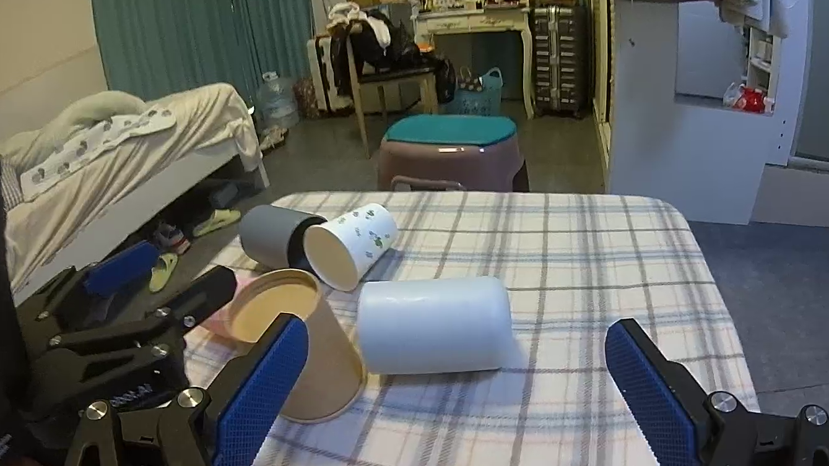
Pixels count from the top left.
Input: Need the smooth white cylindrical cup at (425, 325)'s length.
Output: At full length, the smooth white cylindrical cup at (425, 325) measures close to 103 millimeters.
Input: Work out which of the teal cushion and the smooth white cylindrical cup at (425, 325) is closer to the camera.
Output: Between the teal cushion and the smooth white cylindrical cup at (425, 325), the lens is nearest to the smooth white cylindrical cup.
